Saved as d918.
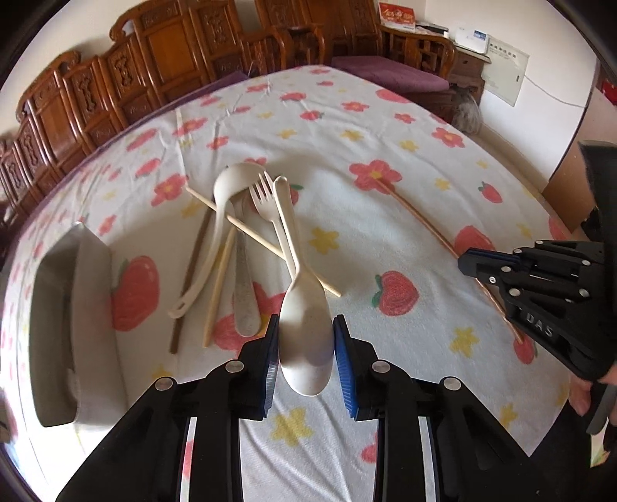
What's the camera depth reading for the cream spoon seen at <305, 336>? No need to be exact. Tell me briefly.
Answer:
Approximately 11cm.
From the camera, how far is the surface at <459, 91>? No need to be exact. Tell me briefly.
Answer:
Somewhere near 97cm.
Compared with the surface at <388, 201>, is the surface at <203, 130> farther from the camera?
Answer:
Yes
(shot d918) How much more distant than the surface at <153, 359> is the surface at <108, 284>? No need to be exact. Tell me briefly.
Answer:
About 3cm further away.
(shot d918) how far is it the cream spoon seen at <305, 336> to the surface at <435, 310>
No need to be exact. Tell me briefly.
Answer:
I'd say 11cm.
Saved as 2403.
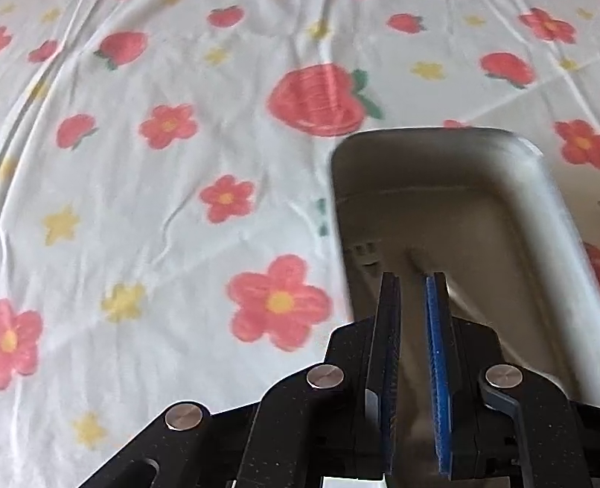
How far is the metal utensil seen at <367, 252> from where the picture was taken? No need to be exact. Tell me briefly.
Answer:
The metal utensil seen at <367, 252> sits about 26cm away.
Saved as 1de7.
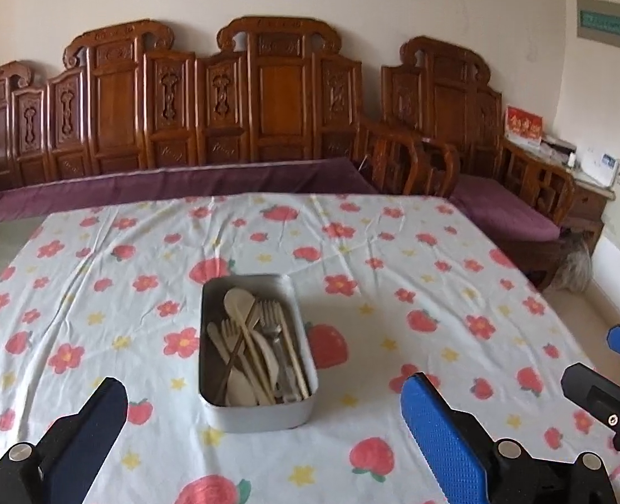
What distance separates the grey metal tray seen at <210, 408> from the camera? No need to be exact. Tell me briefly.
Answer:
Looks like 29cm.
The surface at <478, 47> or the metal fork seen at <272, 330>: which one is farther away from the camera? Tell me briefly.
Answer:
The surface at <478, 47> is further.
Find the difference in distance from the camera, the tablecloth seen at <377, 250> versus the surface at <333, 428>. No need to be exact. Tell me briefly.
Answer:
The tablecloth seen at <377, 250> sits 32cm further back.
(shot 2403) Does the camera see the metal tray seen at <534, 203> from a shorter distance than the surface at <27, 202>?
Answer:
Yes
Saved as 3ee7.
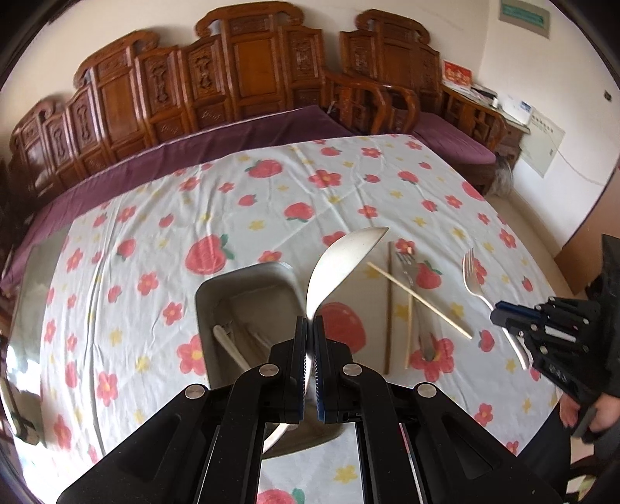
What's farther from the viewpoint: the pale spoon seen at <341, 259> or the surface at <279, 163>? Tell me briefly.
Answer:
The surface at <279, 163>.
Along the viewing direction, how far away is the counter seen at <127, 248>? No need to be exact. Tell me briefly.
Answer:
Depth: 37cm.
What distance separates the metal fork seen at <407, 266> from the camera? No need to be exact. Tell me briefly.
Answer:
The camera is 35cm from the metal fork seen at <407, 266>.
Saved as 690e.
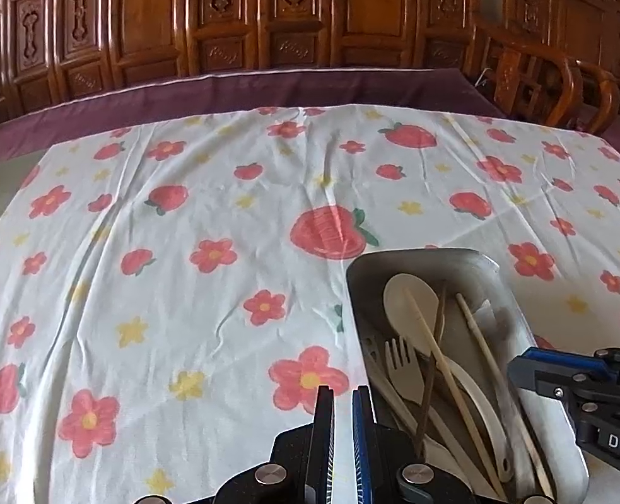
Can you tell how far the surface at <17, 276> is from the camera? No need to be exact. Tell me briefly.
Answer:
I'd estimate 35cm.
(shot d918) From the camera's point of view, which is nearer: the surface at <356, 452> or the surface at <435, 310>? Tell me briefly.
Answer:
The surface at <356, 452>, by the look of it.
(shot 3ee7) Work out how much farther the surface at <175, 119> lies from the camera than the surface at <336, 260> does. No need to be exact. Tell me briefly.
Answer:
That's about 74cm.
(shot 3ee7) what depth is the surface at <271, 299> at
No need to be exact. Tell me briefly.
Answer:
Around 31cm.
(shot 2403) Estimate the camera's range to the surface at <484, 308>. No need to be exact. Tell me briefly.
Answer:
About 24cm.
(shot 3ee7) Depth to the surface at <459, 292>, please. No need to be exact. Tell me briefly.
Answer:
The depth is 32cm.
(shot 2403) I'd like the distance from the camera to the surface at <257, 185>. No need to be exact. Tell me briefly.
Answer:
I'd estimate 29cm.
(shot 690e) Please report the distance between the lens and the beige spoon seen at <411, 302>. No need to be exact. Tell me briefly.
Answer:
About 28cm.
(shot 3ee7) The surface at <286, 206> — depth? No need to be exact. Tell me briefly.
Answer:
The depth is 42cm.
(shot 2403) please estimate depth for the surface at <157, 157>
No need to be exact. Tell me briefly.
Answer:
The surface at <157, 157> sits about 30cm away.
